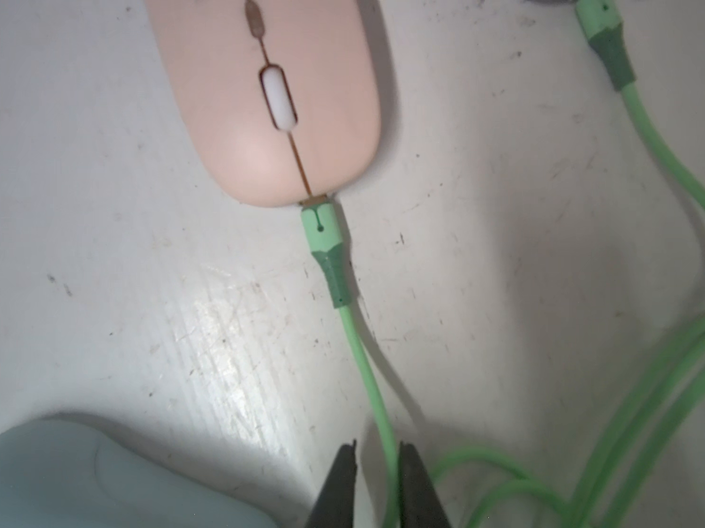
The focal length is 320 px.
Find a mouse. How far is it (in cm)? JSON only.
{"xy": [267, 63], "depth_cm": 8.9}
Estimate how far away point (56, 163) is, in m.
0.10
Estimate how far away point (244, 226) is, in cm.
10.4
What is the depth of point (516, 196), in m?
0.11
